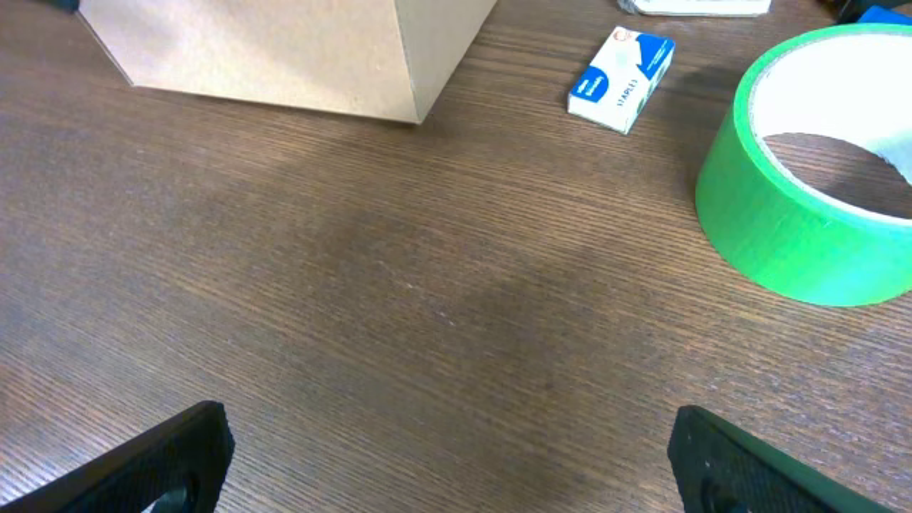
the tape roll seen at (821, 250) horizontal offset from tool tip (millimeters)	right 120
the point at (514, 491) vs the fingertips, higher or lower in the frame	lower
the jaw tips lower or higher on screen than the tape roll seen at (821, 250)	lower
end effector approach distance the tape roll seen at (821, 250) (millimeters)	65
